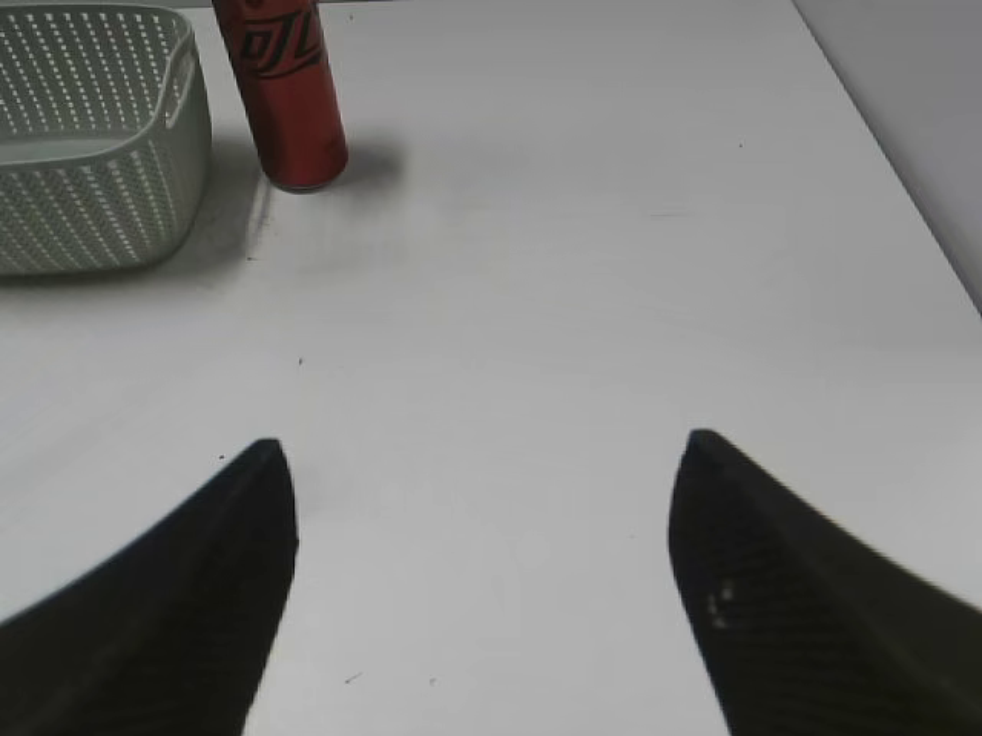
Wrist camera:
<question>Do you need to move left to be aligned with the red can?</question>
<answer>yes</answer>
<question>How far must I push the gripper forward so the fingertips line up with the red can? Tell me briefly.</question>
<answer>Still 15.5in.</answer>
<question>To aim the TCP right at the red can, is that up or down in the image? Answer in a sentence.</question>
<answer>That's a move up.</answer>
